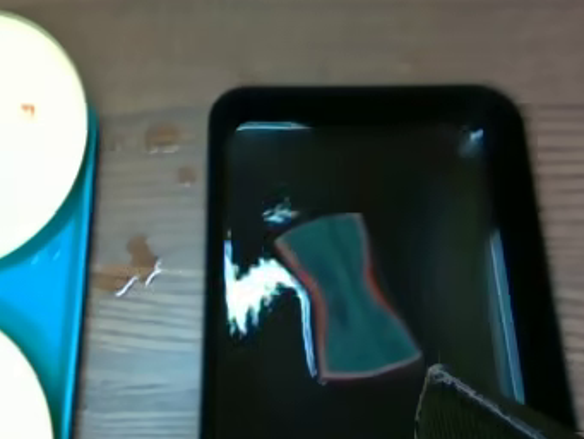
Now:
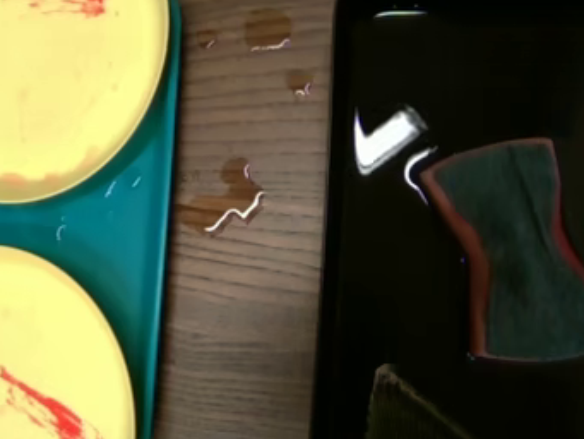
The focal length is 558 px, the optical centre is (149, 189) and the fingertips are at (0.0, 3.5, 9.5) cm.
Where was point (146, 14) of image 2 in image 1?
[69, 121]
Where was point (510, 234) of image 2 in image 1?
[335, 280]
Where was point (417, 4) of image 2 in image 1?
[267, 120]
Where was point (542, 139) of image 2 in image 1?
[354, 213]
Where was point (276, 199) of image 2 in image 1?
[170, 266]
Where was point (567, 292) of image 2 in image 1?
[376, 320]
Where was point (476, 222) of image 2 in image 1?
[312, 272]
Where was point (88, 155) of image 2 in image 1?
[17, 231]
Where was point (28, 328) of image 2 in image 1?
out of view
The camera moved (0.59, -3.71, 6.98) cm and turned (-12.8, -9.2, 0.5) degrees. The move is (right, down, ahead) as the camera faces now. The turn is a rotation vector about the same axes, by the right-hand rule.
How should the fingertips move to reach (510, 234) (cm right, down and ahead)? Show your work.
In image 1: (335, 280)
Lens distortion: small
With the camera's turn undone = (335, 280) rotated by (12.8, 9.2, -0.5) degrees = (439, 154)
Disparity in y = 154 - 234 = -80 px
Pixels from centre = 154 - 189 = -35 px
Depth = (focal length * move down - pixels from centre * move ahead) / disparity = (558 * (-3.71) - (-35) * 6.98) / (-80) = (-2070.18 - (-244.3)) / (-80) = -1825.88 / (-80) = 22.8 cm
Right of the camera ~ 14.9 cm
Down from the camera ~ 1.9 cm
Offset = (right, down, depth) - fingertips = (14.9, 1.9, 22.8) - (0.0, 3.5, 9.5) = (14.9, -1.6, 13.3) cm
Is that point where the fingertips would close? no
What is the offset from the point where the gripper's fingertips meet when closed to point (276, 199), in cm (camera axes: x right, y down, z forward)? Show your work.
In image 1: (170, 266)
Lens distortion: small
With the camera's turn undone = (170, 266) rotated by (12.8, 9.2, -0.5) degrees = (261, 140)
Disparity in y = 140 - 199 = -59 px
Pixels from centre = 140 - 189 = -49 px
Depth = (focal length * move down - pixels from centre * move ahead) / disparity = (558 * (-3.71) - (-49) * 6.98) / (-59) = (-2070.18 - (-342.02)) / (-59) = -1728.16 / (-59) = 29.3 cm
Right of the camera = (x - centre x) * depth / focal length = (276 - 149) * 29.3 / 558 = 6.7 cm
Down from the camera = (y - centre y) * depth / focal length = (199 - 189) * 29.3 / 558 = 0.5 cm
Offset = (right, down, depth) - fingertips = (6.7, 0.5, 29.3) - (0.0, 3.5, 9.5) = (6.7, -3.0, 19.8) cm
Is that point where the fingertips would close? no
